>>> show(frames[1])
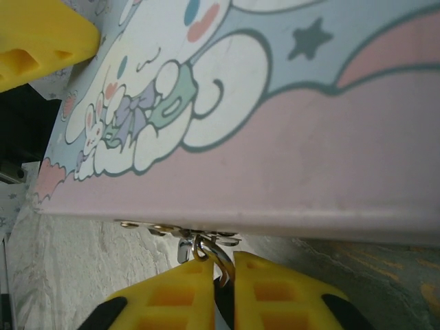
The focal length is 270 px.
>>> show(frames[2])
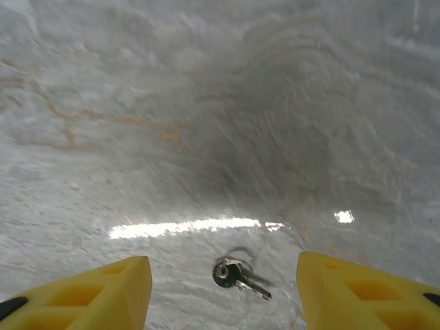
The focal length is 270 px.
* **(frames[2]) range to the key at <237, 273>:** 130 millimetres
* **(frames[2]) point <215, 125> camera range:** 114 millimetres
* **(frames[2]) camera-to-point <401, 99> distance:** 101 millimetres
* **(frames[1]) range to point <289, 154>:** 36 millimetres
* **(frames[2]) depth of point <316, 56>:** 102 millimetres
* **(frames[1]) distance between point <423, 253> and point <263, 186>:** 70 millimetres
